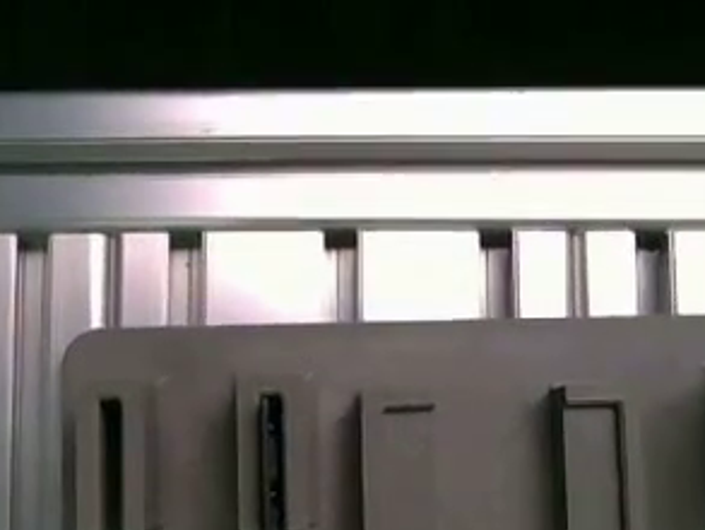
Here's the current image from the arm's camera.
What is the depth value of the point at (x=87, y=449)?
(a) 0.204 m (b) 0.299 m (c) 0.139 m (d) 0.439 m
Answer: a
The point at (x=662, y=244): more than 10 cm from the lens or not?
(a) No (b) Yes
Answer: b
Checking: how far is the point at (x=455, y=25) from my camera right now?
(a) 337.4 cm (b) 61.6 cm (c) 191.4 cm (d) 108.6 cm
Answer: d
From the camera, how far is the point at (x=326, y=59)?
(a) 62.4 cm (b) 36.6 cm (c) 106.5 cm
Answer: c
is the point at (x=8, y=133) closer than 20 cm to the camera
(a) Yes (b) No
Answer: b
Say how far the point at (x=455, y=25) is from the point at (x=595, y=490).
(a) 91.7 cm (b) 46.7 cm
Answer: a
